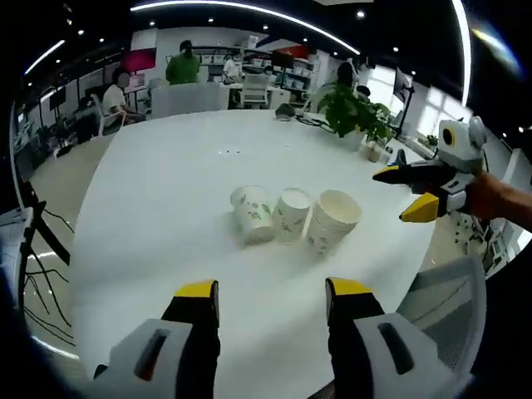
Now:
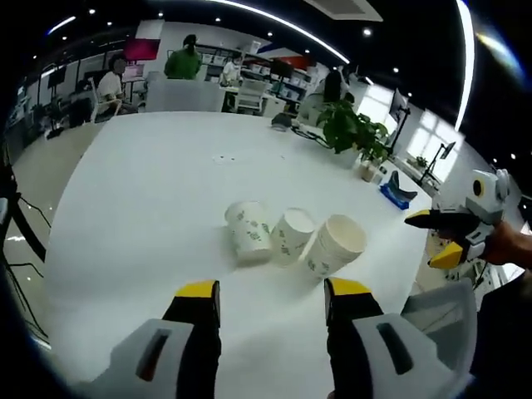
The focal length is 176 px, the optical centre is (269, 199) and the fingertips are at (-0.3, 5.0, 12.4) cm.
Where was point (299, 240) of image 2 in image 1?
[297, 217]
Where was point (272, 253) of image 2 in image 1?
[274, 232]
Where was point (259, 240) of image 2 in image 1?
[260, 219]
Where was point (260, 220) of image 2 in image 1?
[260, 201]
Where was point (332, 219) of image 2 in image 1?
[324, 195]
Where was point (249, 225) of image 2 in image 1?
[250, 206]
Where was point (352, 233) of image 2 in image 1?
[346, 205]
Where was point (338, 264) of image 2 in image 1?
[336, 237]
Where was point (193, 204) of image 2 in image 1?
[202, 195]
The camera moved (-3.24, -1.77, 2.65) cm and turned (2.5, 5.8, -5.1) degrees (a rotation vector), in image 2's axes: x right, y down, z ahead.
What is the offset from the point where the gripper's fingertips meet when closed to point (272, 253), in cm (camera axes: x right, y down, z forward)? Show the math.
Match in image 1: (274, 232)
Lens distortion: small
Corrected for the turn = (274, 232) rotated by (-2.5, -5.8, 5.1) degrees = (253, 240)
Disparity in x = 253 - 272 = -19 px
Pixels from centre = 253 - 269 = -16 px
Depth = (focal length × move right - pixels from centre × move ahead) / disparity = (176 × (-3.24) - (-16) × 2.65) / (-19) = (-570.24 - (-42.4)) / (-19) = -527.84 / (-19) = 27.8 cm
Right of the camera ≈ 0.4 cm
Down from the camera ≈ 8.9 cm
Offset = (right, down, depth) - fingertips = (0.4, 8.9, 27.8) - (-0.3, 5.0, 12.4) = (0.7, 3.9, 15.4) cm
Between the fingers? no
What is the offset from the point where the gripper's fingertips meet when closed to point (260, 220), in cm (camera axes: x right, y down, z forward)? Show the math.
Match in image 1: (260, 201)
Lens distortion: small
Corrected for the turn = (260, 201) rotated by (-2.5, -5.8, 5.1) degrees = (241, 207)
Disparity in x = 241 - 260 = -19 px
Pixels from centre = 241 - 269 = -28 px
Depth = (focal length × move right - pixels from centre × move ahead) / disparity = (176 × (-3.24) - (-28) × 2.65) / (-19) = (-570.24 - (-74.2)) / (-19) = -496.04 / (-19) = 26.1 cm
Right of the camera = (x - centre x) × depth / focal length = (260 - 269) × 26.1 / 176 = -1.3 cm
Down from the camera = (y - centre y) × depth / focal length = (220 - 199) × 26.1 / 176 = 3.1 cm
Offset = (right, down, depth) - fingertips = (-1.3, 3.1, 26.1) - (-0.3, 5.0, 12.4) = (-1.0, -1.9, 13.7) cm
Between the fingers? no
